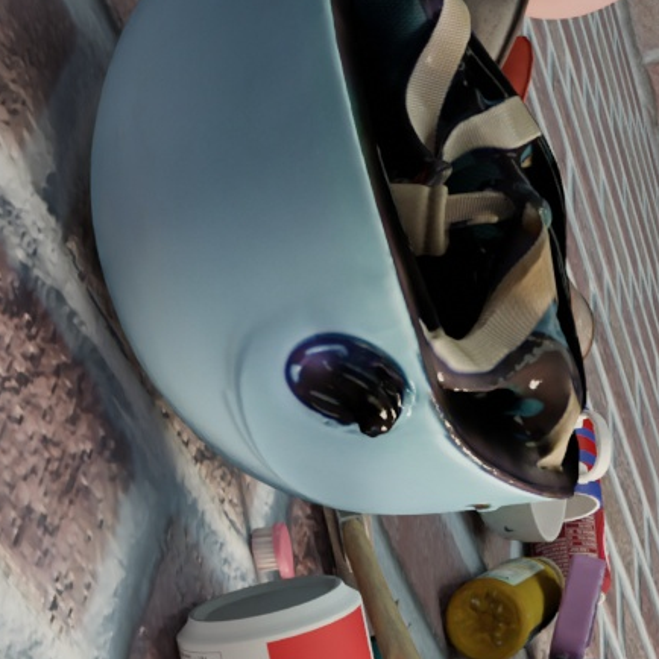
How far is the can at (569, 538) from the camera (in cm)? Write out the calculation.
Edges: (602, 482), (603, 594)
True span ≈ 9.1 cm
Apparent span = √((603 − 602)² + (594 − 482)²) = 112 px
Focal length ≈ 1390 px
Distance = focal length × true span / apparent span = 1390 × 9.1 / 112 = 112.9 cm
